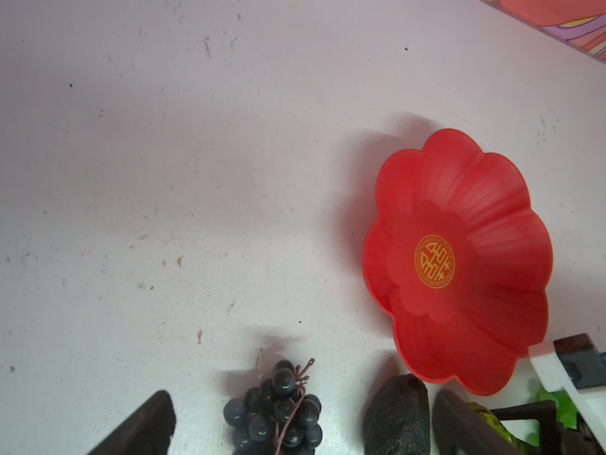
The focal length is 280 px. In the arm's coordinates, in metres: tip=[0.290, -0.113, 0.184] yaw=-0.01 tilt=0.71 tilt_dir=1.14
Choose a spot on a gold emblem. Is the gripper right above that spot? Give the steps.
Gold emblem: pixel (433, 253)
Going straight down, the gripper lands at: (235, 341)
Gap right in the image ≈ 0.227 m
Gap up in the image ≈ 0.085 m
Image right, in the arm's axes = (cos(yaw), sin(yaw)) = (cos(-0.01), sin(-0.01)) = (1.000, -0.010)
Image up, in the arm's axes = (-sin(yaw), cos(yaw)) = (0.010, 1.000)
Move = gap right × image right + gap up × image up = 0.227 × (1.000, -0.010) + 0.085 × (0.010, 1.000) = (0.228, 0.083) m
Target = tip + move = (0.290, -0.113) + (0.228, 0.083) = (0.518, -0.030) m
Distance to move = √(0.228² + 0.083²) = 0.243 m
Lined up (within 0.02 m)? 0.243 ≥ 0.02, so no
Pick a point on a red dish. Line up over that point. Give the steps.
Red dish: pixel (458, 247)
Going straight down, the gripper lands at: (235, 341)
Gap right in the image ≈ 0.267 m
Gap up in the image ≈ 0.094 m
Image right, in the arm's axes = (cos(yaw), sin(yaw)) = (cos(-0.01), sin(-0.01)) = (1.000, -0.010)
Image up, in the arm's axes = (-sin(yaw), cos(yaw)) = (0.010, 1.000)
Move = gap right × image right + gap up × image up = 0.267 × (1.000, -0.010) + 0.094 × (0.010, 1.000) = (0.268, 0.091) m
Target = tip + move = (0.290, -0.113) + (0.268, 0.091) = (0.558, -0.022) m
Distance to move = √(0.268² + 0.091²) = 0.283 m
Lined up already (within 0.02 m)? 0.283 ≥ 0.02, so no
